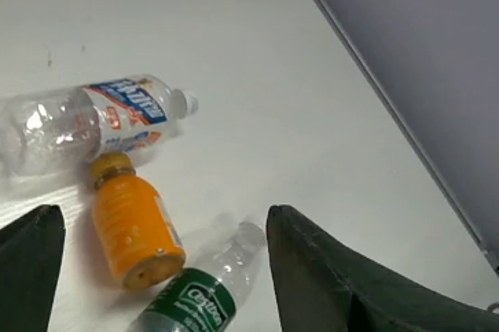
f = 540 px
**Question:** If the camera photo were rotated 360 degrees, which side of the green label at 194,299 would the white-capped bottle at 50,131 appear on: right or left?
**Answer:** Left

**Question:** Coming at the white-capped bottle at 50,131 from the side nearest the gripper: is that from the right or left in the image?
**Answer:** Right

